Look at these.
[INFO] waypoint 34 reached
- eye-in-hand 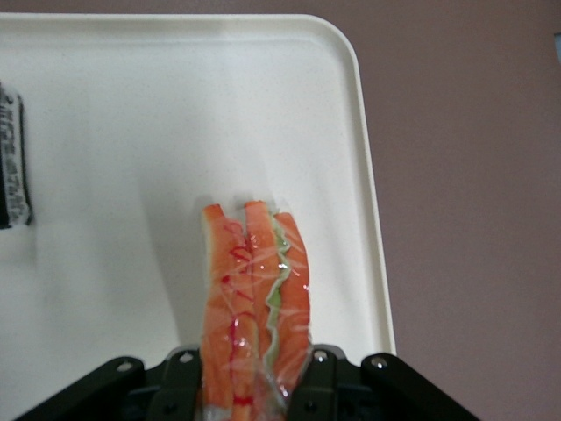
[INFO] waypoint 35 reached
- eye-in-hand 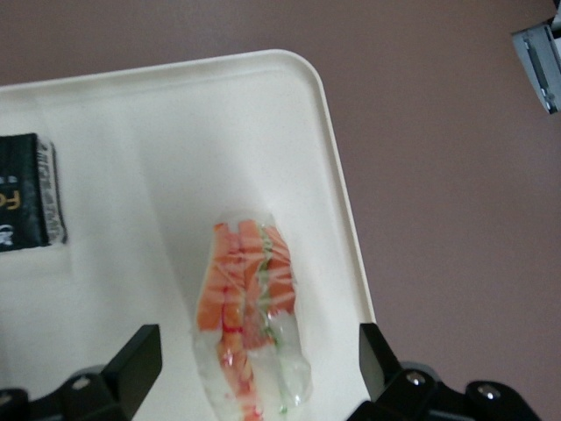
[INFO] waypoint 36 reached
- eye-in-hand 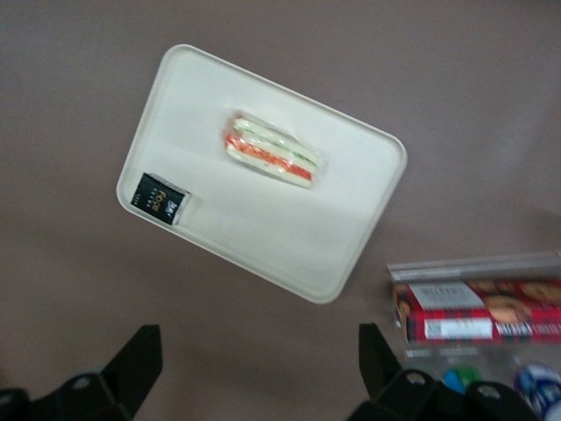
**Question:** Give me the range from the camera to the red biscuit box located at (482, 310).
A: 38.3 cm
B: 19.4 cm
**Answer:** A

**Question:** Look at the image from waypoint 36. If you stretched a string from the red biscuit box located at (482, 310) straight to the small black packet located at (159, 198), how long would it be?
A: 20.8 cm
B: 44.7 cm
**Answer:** B

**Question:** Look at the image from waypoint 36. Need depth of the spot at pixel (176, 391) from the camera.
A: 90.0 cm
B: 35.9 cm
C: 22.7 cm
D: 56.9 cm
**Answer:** D

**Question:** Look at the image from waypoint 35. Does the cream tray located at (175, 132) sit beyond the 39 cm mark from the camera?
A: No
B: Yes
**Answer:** A

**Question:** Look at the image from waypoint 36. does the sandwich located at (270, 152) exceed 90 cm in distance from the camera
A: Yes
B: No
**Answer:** B

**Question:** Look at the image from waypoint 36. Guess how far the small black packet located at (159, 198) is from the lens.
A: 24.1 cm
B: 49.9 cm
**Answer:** B

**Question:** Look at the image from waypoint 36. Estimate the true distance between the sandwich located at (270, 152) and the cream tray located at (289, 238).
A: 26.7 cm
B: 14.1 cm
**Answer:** B

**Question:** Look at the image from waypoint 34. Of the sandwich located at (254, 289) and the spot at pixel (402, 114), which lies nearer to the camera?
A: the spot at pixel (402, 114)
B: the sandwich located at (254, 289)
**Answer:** B

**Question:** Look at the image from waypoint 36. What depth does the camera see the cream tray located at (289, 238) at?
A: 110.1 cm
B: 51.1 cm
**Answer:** B

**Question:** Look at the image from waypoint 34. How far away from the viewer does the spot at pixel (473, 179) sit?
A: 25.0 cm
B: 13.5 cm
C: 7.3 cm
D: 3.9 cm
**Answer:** A

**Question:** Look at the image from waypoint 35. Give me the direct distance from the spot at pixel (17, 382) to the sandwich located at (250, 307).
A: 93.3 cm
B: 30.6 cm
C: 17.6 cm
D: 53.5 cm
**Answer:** C

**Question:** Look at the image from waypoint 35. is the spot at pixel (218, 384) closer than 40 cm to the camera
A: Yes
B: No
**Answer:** A

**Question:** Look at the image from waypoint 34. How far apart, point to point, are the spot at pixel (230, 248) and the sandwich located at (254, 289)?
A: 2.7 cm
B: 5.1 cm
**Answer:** A

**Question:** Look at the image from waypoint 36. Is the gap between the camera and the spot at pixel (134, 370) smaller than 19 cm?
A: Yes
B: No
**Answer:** A

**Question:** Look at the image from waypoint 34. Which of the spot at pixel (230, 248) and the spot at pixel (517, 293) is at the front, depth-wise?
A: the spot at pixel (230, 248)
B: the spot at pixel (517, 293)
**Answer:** A

